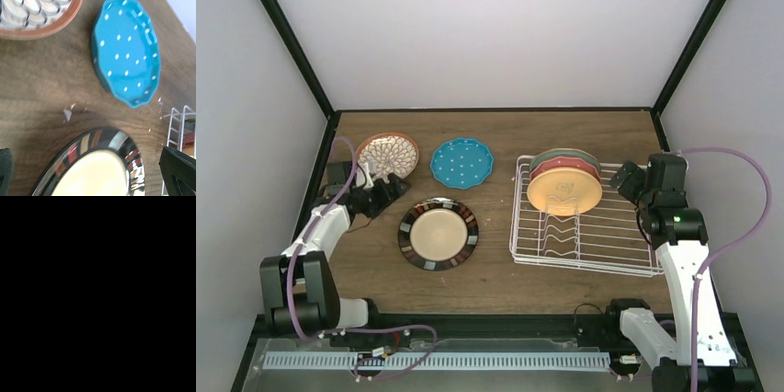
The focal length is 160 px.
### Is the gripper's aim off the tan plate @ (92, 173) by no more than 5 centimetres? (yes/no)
no

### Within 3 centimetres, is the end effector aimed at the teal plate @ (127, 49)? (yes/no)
no

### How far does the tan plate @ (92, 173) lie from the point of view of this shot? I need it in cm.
approx. 21.4 centimetres

